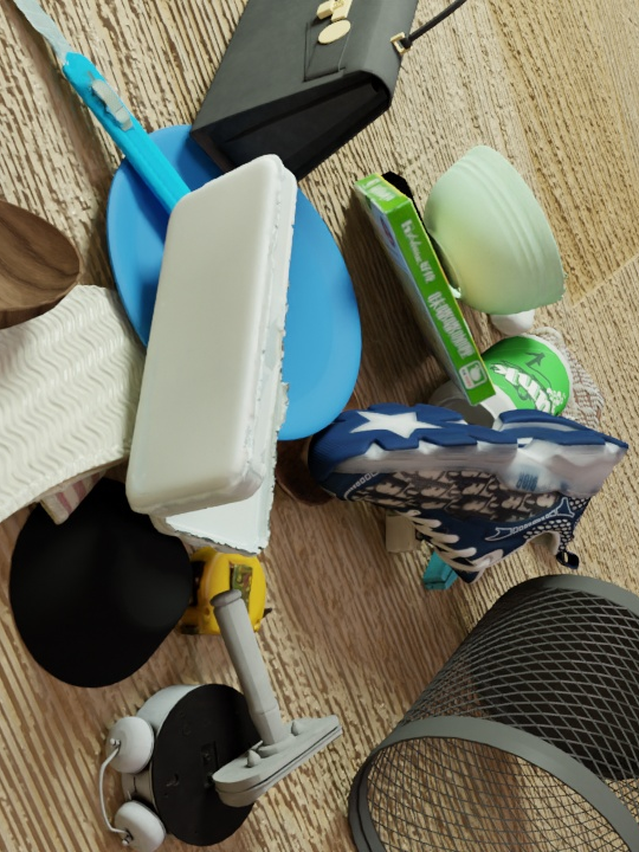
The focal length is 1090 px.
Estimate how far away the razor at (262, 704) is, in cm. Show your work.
Edges: (235, 589), (235, 806)
True size parallel to the image plane ≈ 13.3 cm
Size in pixels = 806 − 589 = 217 px
Depth = focal length × true size ÷ size in pixels = 1090 × 13.3 ÷ 217 = 66.8 cm
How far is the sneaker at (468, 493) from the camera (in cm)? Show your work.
Edges: (312, 439), (625, 455)
True size parallel to the image plane ≈ 23.5 cm
Size in pixels = √((625 − 312)² + (455 − 439)²) = 313 px
Depth = focal length × true size ÷ size in pixels = 1090 × 23.5 ÷ 313 = 81.8 cm
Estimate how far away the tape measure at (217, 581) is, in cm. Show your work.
Edges: (186, 610), (270, 610)
True size parallel to the image plane ≈ 5.4 cm
Size in pixels = 270 − 186 = 84 px
Depth = focal length × true size ÷ size in pixels = 1090 × 5.4 ÷ 84 = 70.1 cm
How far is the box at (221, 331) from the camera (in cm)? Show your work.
Edges: (247, 163), (199, 546)
True size parallel to the image plane ≈ 22.1 cm
Size in pixels = √((247 − 199)² + (546 − 163)²) = 386 px
Depth = focal length × true size ÷ size in pixels = 1090 × 22.1 ÷ 386 = 62.4 cm
